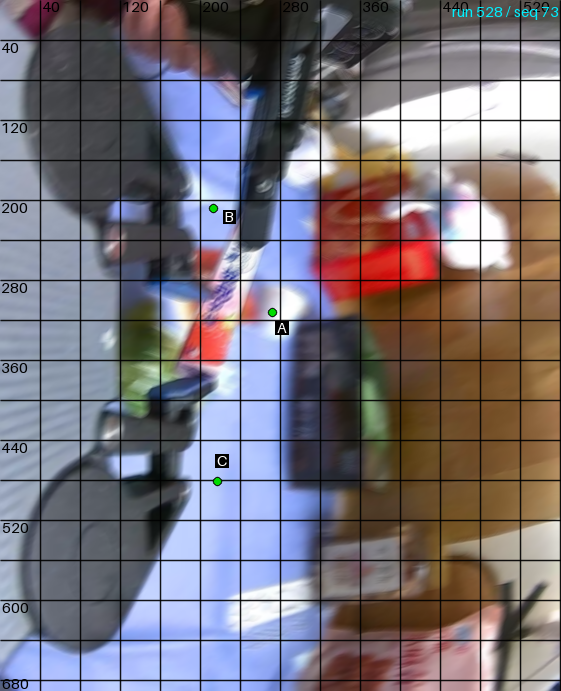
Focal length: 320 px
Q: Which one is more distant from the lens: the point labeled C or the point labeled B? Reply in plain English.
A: My answer is the point labeled B.
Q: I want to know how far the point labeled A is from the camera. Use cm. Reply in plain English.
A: Roughly 29.9 centimetres from the viewpoint.
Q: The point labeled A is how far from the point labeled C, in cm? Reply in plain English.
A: I get 15.8 centimetres.
